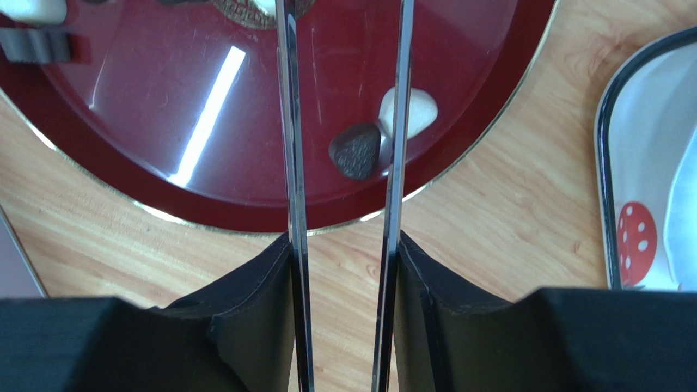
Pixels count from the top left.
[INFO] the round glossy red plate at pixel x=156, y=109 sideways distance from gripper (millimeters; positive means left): +111
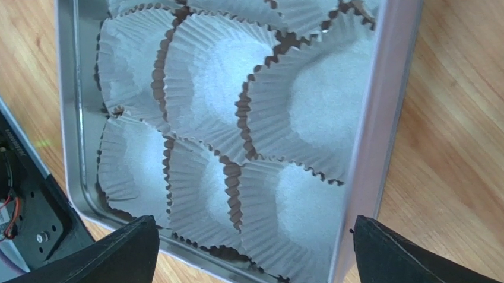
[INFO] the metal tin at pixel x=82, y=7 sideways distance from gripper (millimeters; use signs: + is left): +104
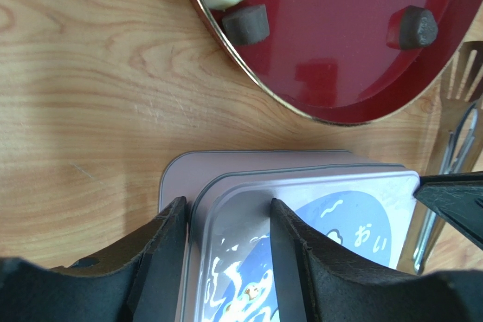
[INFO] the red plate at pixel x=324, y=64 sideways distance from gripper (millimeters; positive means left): -66
